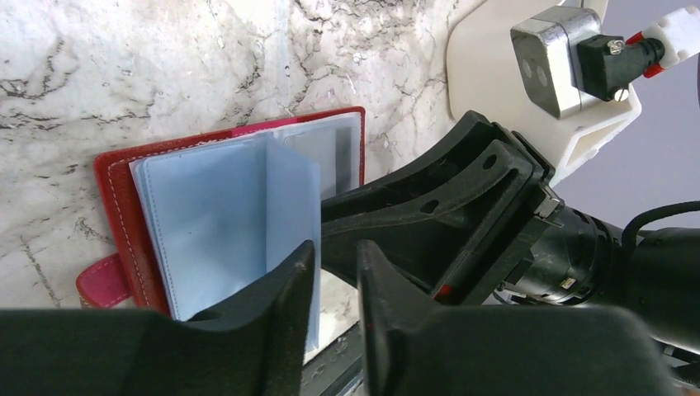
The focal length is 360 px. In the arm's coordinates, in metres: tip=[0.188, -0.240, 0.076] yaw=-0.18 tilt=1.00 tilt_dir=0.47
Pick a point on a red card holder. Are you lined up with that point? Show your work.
Red card holder: pixel (122, 276)
Spot straight below the gripper: (249, 214)
Offset right in the picture ≈ -0.059 m
Offset up in the picture ≈ -0.012 m
Picture right, in the arm's axes = (cos(yaw), sin(yaw)) = (cos(-0.18), sin(-0.18)) = (0.984, -0.179)
Picture up, in the arm's axes = (-sin(yaw), cos(yaw)) = (0.179, 0.984)
Move = offset right × picture right + offset up × picture up = -0.059 × (0.984, -0.179) + (-0.012) × (0.179, 0.984) = (-0.060, -0.001) m
Target = tip + move = (0.188, -0.240) + (-0.060, -0.001) = (0.128, -0.241) m
Length of the move = √((-0.060)² + (-0.001)²) = 0.060 m
Lined up (within 0.02 m)? 0.060 ≥ 0.02, so no
